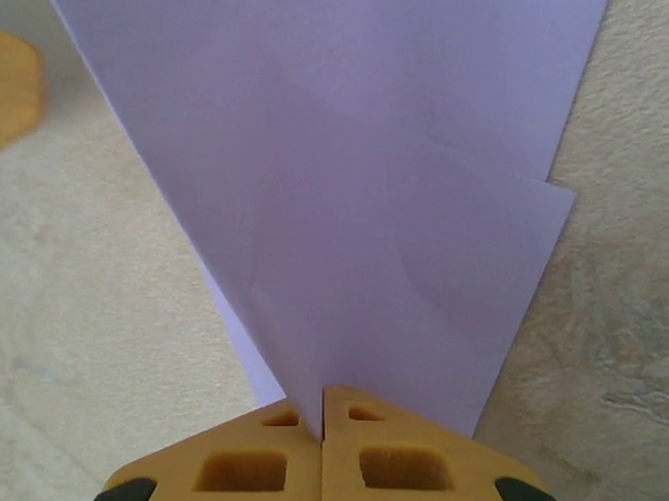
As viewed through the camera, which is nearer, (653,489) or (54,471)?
(653,489)

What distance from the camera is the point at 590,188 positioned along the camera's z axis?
0.080 meters

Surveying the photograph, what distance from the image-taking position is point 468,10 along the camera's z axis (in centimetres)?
8.1

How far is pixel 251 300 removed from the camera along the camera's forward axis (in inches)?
4.45

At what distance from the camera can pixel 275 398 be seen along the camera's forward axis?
0.378 feet

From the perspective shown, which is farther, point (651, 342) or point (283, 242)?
point (283, 242)

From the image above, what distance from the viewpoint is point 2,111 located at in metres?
0.103

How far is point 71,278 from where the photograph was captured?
5.69 inches

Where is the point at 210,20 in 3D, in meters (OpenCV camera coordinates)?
(-0.026, -0.047, 0.109)

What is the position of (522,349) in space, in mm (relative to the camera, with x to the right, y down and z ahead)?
(30, 16, 89)

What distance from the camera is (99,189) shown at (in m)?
0.134

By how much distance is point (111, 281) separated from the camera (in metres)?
0.137

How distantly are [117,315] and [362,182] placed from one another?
0.256ft

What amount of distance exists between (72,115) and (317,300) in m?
0.083

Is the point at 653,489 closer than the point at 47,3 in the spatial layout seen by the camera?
Yes

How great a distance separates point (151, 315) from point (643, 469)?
0.103 meters

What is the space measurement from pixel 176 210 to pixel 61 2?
0.210 feet

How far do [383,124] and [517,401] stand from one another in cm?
5.0

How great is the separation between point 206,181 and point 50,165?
5.7 centimetres

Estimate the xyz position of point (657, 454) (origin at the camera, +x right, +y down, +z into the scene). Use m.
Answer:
(0.047, 0.029, 0.081)

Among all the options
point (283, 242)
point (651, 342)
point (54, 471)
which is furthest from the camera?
point (54, 471)

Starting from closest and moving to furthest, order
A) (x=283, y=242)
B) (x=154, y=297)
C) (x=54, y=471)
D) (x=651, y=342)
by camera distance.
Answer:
(x=651, y=342) < (x=283, y=242) < (x=154, y=297) < (x=54, y=471)

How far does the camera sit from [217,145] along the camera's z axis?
0.367 feet
